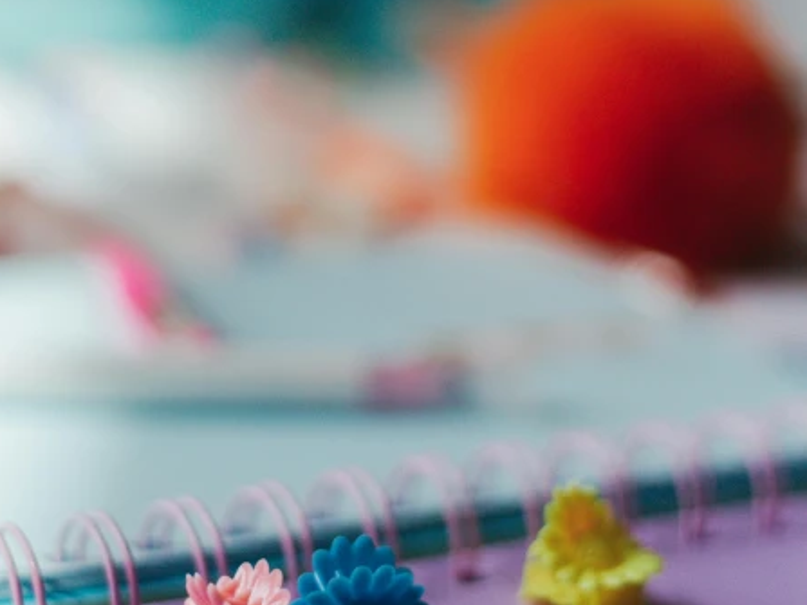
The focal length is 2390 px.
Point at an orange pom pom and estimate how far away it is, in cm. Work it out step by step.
Pixel: (632, 114)
Edges: (463, 56), (791, 172)
Size in the image = √((791 - 463)² + (172 - 56)²) = 348 px
Actual size ≈ 4.6 cm
Depth = focal length × actual size / size in the image = 2390 × 4.6 / 348 = 31.6 cm
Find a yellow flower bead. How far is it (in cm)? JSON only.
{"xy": [589, 564], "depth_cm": 20.0}
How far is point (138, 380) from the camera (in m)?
0.25
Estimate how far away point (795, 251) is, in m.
0.32
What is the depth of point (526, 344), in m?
0.28
